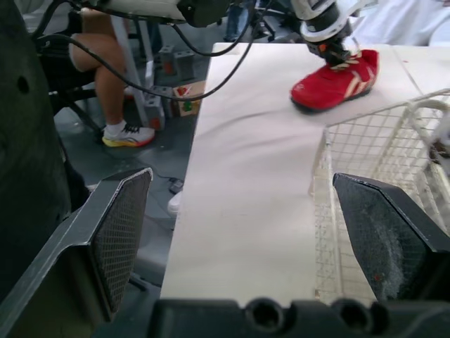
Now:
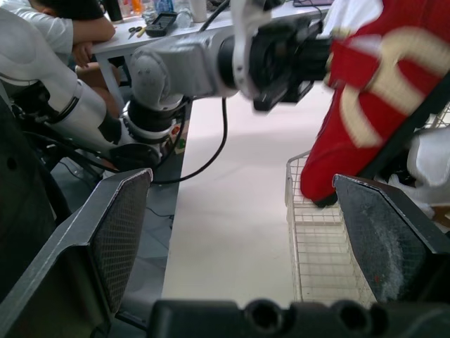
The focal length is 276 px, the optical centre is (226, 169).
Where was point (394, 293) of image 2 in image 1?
on the gripper
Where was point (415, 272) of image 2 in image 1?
on the gripper
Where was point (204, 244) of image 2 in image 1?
[221, 210]
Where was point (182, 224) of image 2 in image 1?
[197, 186]
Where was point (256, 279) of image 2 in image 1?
[276, 252]
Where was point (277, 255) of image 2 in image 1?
[299, 229]
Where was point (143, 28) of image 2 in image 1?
out of view
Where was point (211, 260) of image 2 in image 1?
[228, 227]
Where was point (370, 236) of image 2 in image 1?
on the gripper
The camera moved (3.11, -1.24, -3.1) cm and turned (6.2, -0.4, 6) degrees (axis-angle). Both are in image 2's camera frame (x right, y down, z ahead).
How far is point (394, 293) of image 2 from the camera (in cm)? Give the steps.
Same point in image 1: it moves with the camera, so can't triangulate
Depth ~ 6.8 cm
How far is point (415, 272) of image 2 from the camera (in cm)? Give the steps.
Same point in image 1: it moves with the camera, so can't triangulate
Depth ~ 6.2 cm
